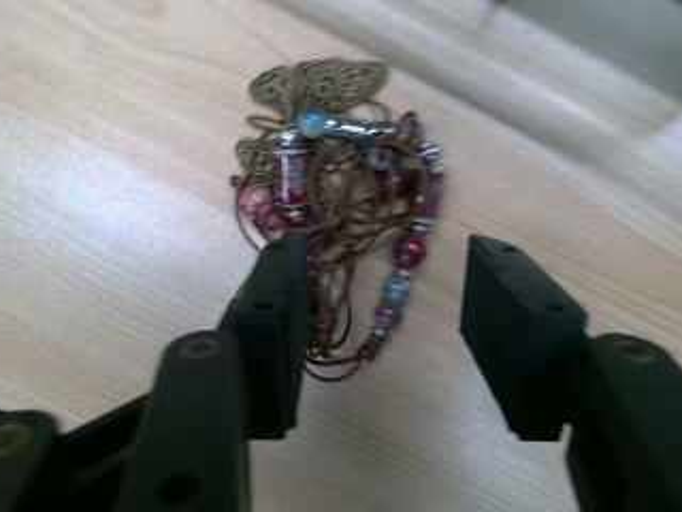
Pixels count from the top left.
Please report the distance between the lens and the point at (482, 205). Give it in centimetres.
From the lens, the point at (482, 205) is about 13.1 cm away.
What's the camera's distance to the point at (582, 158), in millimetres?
Seen from the camera, the point at (582, 158) lies at a depth of 127 mm.
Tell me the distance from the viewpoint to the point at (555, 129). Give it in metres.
The estimated depth of the point at (555, 129) from the camera is 0.126 m.
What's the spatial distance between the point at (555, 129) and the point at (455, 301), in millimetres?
The straight-line distance between the point at (555, 129) and the point at (455, 301) is 55 mm.
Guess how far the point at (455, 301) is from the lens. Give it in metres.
The point at (455, 301) appears at a camera distance of 0.135 m.
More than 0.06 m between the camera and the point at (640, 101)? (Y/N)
Y
